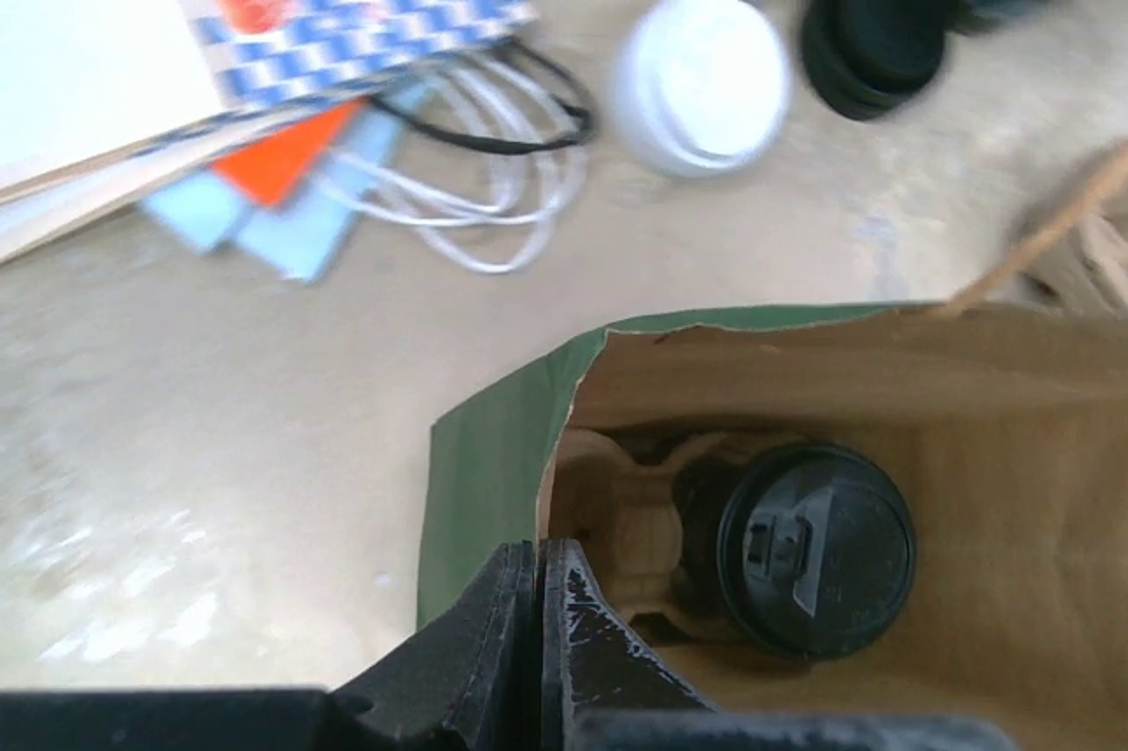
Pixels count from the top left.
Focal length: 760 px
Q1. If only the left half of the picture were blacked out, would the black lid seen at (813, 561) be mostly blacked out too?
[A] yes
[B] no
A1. B

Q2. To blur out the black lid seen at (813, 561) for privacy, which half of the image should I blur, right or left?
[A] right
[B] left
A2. A

